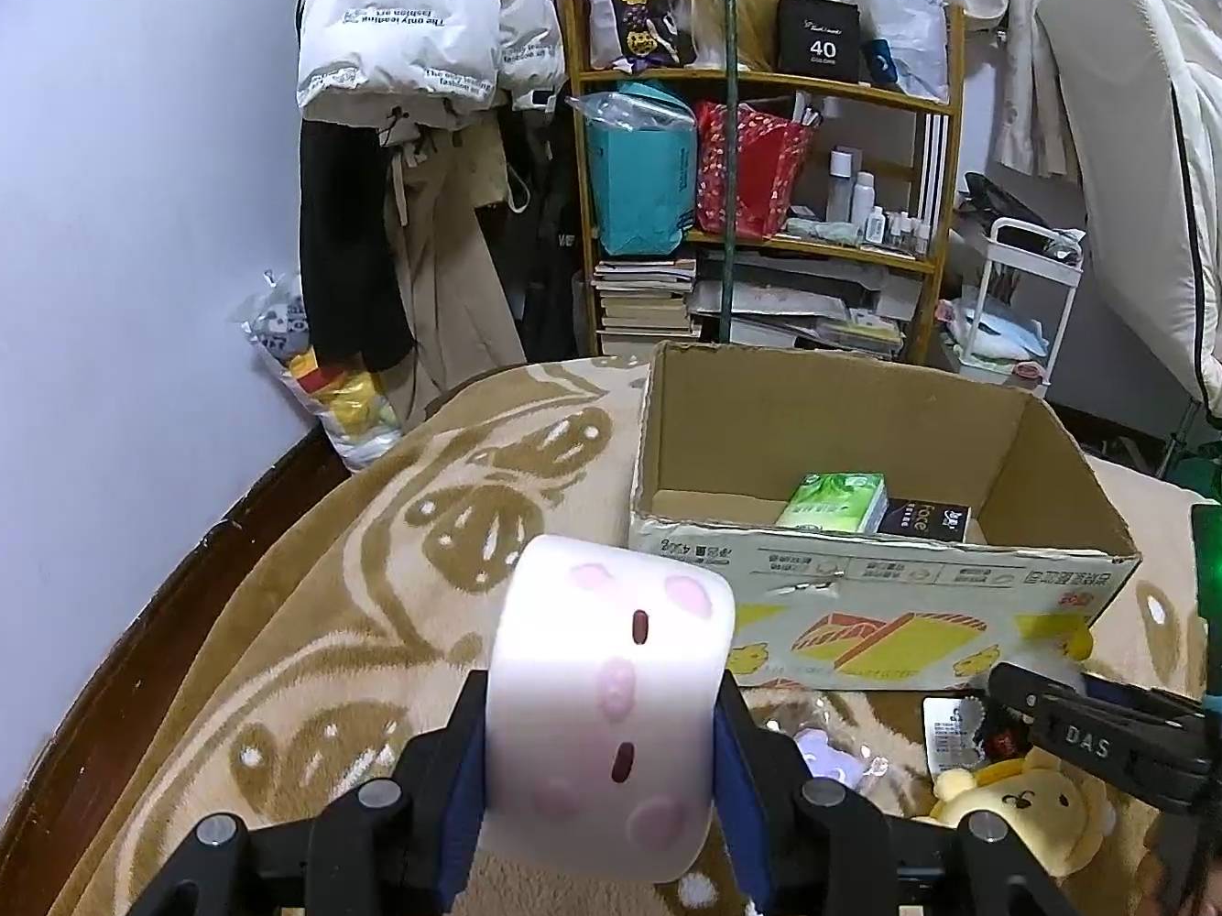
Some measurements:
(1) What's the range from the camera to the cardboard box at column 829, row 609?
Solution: 21.7 cm
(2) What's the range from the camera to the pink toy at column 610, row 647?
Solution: 10.7 cm
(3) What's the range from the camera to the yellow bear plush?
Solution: 16.9 cm
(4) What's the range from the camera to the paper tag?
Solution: 24.6 cm
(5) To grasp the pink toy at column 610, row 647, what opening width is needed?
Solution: 4.3 cm
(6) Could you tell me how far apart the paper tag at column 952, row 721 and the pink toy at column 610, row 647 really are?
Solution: 24.3 cm
